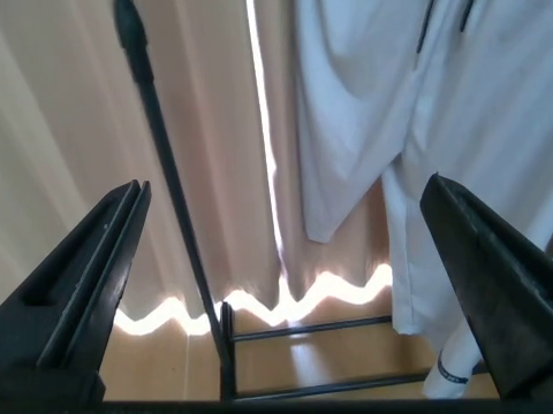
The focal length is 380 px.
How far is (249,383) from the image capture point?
2.928 ft

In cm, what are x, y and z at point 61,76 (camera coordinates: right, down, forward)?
(-37.5, -22.7, 63.0)

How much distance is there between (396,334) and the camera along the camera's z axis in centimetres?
95.8

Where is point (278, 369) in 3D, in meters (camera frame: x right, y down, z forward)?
(0.000, 0.397, 0.915)

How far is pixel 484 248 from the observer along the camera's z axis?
108 millimetres

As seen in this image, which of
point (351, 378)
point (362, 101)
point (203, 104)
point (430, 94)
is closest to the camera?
point (430, 94)

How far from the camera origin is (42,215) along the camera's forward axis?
836 mm

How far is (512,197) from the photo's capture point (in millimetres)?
446

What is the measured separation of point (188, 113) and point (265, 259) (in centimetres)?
40.0

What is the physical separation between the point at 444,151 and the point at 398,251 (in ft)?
0.82

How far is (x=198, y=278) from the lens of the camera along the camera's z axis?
698 millimetres

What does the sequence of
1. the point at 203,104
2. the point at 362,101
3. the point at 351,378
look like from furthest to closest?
1. the point at 351,378
2. the point at 203,104
3. the point at 362,101

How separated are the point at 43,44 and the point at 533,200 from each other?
0.73 m

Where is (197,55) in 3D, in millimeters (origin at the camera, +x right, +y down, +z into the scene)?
(-143, -269, 660)

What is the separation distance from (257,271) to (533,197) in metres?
0.67

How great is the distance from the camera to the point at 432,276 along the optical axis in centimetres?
65.6

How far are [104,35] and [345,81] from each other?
15.66 inches

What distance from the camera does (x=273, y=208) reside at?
84.4 centimetres

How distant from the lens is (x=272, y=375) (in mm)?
905

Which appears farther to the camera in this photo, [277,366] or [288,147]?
[277,366]

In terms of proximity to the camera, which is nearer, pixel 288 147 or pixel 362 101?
pixel 362 101

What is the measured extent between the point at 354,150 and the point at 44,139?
561mm

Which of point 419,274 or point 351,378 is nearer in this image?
point 419,274
